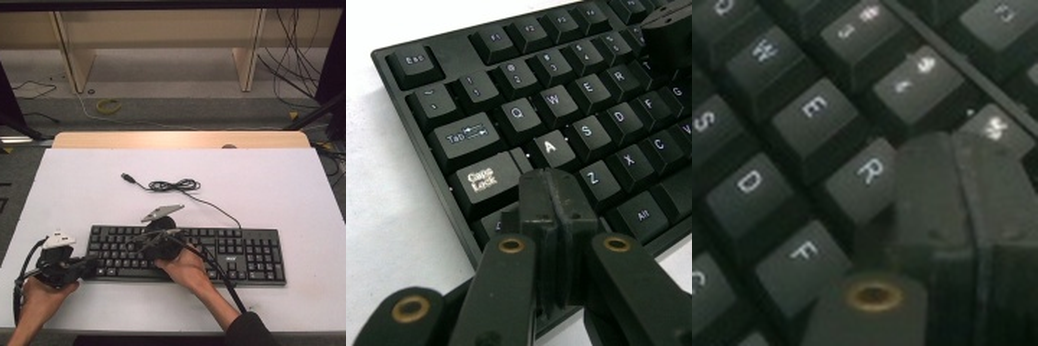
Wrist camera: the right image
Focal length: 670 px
1. Estimate the distance from the camera to the keyboard @ x=748, y=81.
around 138mm
2. Say whether the spot at x=785, y=130 is located less than 230mm from the camera that shot this. Reply YES or NO.
YES
3. Tell me how far into the scene the spot at x=993, y=206 sits, measured from the camera.
around 80mm
4. Farther one, the spot at x=846, y=157 or the spot at x=901, y=335?
the spot at x=846, y=157
